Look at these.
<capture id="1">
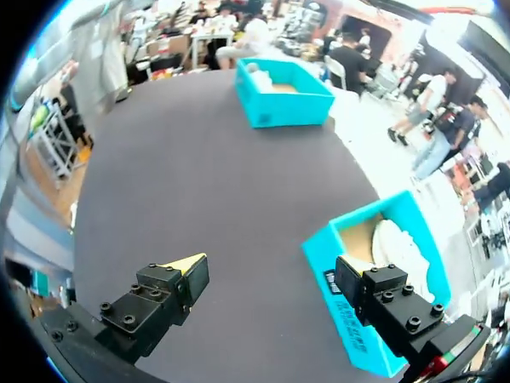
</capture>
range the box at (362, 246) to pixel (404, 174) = 2.212 m
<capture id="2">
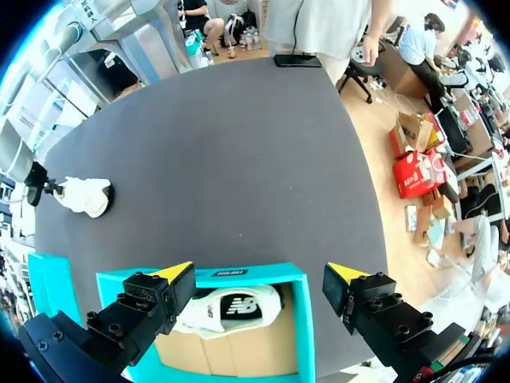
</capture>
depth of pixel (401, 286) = 0.907 m
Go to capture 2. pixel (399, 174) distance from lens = 1.083 m
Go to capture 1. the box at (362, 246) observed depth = 0.396 m
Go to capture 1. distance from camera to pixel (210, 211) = 0.416 m
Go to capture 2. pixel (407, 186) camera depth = 0.988 m
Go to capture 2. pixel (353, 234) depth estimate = 0.345 m
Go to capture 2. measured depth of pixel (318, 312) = 0.303 m
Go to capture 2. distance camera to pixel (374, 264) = 0.321 m
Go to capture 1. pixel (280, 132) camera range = 0.590 m
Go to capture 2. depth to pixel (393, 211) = 1.079 m
